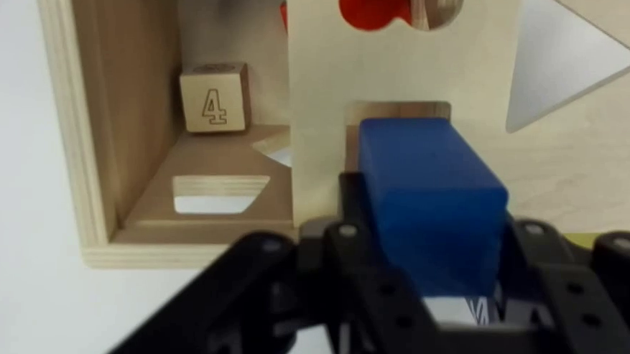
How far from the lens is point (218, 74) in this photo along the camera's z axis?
0.27 meters

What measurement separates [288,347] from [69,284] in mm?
275

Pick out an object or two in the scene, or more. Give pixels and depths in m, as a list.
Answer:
- blue block (433,191): 0.125 m

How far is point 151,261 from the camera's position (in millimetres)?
185

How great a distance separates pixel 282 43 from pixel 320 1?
13.3 centimetres

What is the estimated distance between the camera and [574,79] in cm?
30.4

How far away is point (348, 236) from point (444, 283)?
29 mm

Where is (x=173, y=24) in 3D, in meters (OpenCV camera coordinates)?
(-0.073, -0.079, 0.269)

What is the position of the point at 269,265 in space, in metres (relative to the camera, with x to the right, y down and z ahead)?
(-0.010, 0.019, 0.113)

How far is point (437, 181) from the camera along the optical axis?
0.423 feet

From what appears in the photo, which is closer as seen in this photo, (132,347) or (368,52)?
(132,347)

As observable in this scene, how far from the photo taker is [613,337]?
86 mm

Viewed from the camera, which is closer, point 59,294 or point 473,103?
point 473,103

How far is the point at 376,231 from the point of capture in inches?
5.14

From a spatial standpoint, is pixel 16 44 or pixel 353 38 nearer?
pixel 353 38

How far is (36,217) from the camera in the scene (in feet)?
1.08

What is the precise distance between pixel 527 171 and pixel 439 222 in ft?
0.22

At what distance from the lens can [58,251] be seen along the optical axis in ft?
1.11
